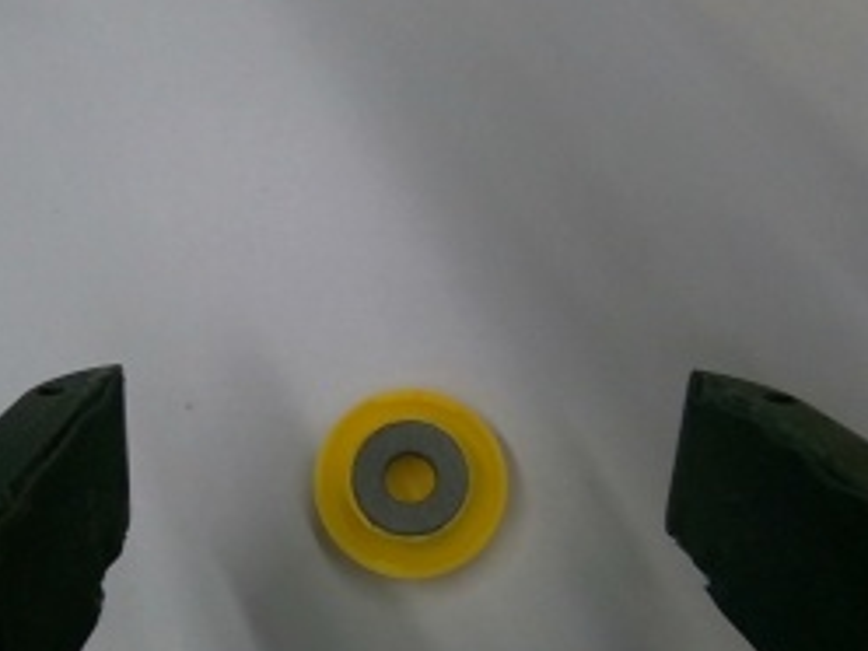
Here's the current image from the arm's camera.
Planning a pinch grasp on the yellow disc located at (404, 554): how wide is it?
roughly 3.0 centimeters
